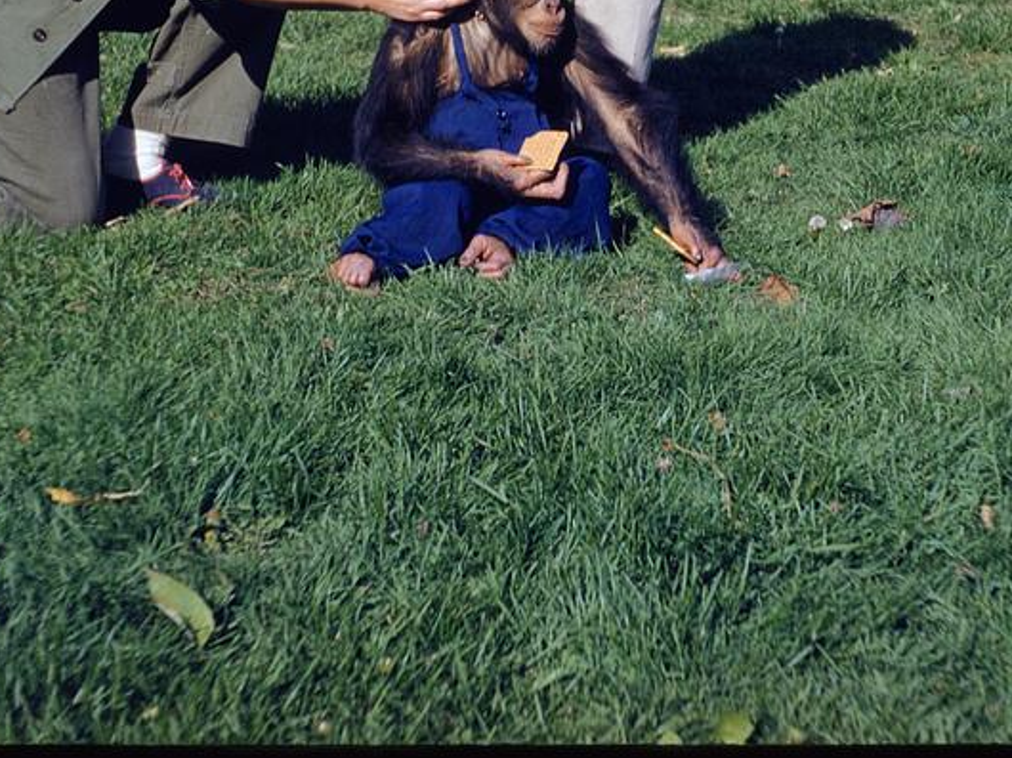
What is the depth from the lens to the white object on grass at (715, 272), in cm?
401.4
